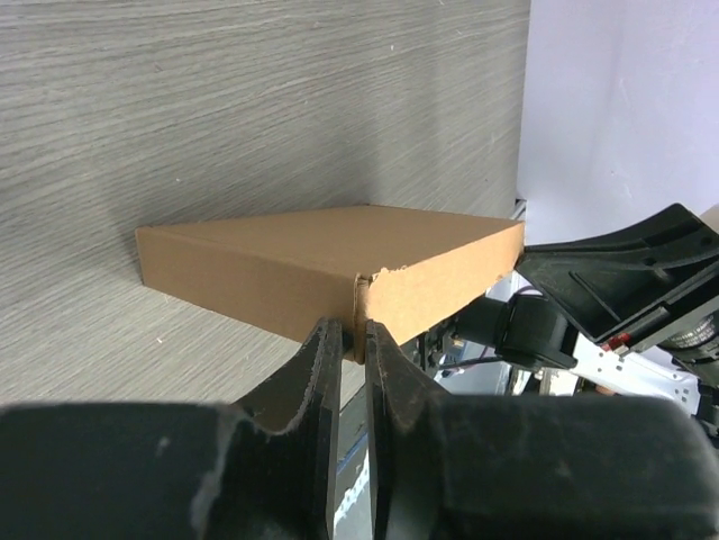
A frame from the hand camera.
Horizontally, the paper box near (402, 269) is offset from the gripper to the right.
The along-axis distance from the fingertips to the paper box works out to 0.022 m.
